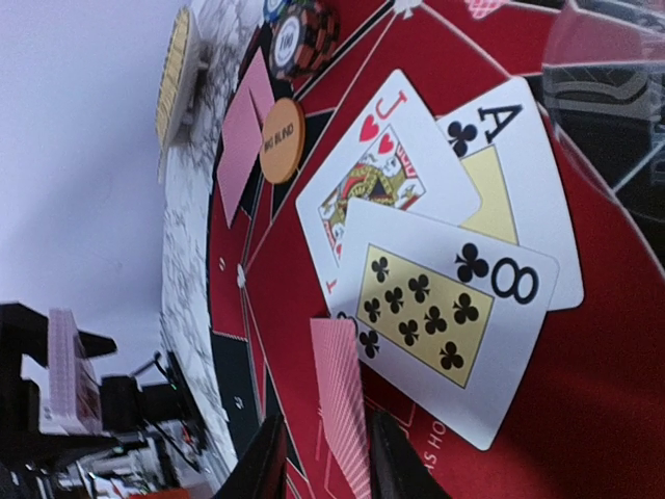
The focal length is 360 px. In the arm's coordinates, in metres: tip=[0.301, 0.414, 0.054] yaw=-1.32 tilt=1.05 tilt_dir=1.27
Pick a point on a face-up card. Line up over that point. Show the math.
Face-up card: at (447, 300)
Where the gripper would land: (420, 394)
Offset right in the image ≈ 0.011 m
Offset up in the image ≈ 0.034 m
Image right, in the arm's axes = (cos(yaw), sin(yaw)) = (cos(-1.32), sin(-1.32)) = (0.248, -0.969)
Image up, in the arm's axes = (-sin(yaw), cos(yaw)) = (0.969, 0.248)
Move = offset right · image right + offset up · image up = 0.011 · (0.248, -0.969) + 0.034 · (0.969, 0.248) = (0.036, -0.002) m
New position = tip + move = (0.301, 0.414) + (0.036, -0.002) = (0.337, 0.412) m
Length of the move = √(0.036² + (-0.002)²) = 0.036 m
Lined up already (within 0.02 m)? 0.036 ≥ 0.02, so no
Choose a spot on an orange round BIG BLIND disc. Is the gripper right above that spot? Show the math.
Orange round BIG BLIND disc: at (283, 132)
Where the gripper would land: (420, 394)
Offset right in the image ≈ -0.088 m
Offset up in the image ≈ 0.115 m
Image right, in the arm's axes = (cos(yaw), sin(yaw)) = (cos(-1.32), sin(-1.32)) = (0.248, -0.969)
Image up, in the arm's axes = (-sin(yaw), cos(yaw)) = (0.969, 0.248)
Move = offset right · image right + offset up · image up = -0.088 · (0.248, -0.969) + 0.115 · (0.969, 0.248) = (0.090, 0.114) m
New position = tip + move = (0.301, 0.414) + (0.090, 0.114) = (0.391, 0.528) m
Length of the move = √(0.090² + 0.114²) = 0.145 m
Lined up (within 0.02 m)? 0.145 ≥ 0.02, so no
